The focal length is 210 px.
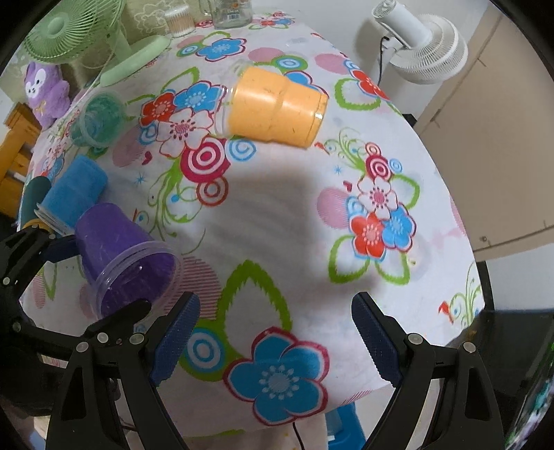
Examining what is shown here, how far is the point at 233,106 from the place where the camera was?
0.444ft

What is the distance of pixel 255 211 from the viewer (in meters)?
0.175

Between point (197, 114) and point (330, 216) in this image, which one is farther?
point (197, 114)

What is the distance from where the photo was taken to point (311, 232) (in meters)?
0.171

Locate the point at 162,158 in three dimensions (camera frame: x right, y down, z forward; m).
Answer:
(-0.119, -0.082, 0.191)

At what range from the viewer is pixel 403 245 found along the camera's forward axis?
166 mm

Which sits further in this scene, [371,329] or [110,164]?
[110,164]

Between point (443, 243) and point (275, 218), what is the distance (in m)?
0.171

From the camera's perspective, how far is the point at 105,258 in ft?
0.313

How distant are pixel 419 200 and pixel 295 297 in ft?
0.502

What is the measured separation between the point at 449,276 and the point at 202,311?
23.4 cm

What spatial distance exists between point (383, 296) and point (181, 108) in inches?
11.54

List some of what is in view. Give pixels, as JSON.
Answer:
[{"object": "white fan", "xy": [422, 45]}, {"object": "green fan", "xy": [87, 38]}]

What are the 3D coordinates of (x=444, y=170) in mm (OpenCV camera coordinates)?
(1008, -394, 930)

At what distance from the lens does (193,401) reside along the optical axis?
0.140m

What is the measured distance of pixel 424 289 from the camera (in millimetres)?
157

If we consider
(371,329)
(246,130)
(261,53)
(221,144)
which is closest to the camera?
(371,329)

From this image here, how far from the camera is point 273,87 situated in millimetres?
132
